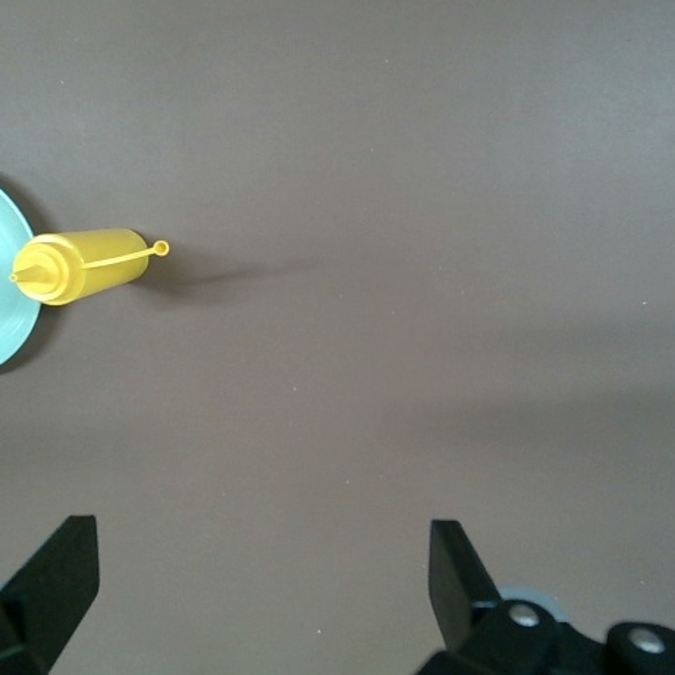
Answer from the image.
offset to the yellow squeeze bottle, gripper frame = Left by 5.8 inches, up by 2.9 inches and forward by 8.6 inches
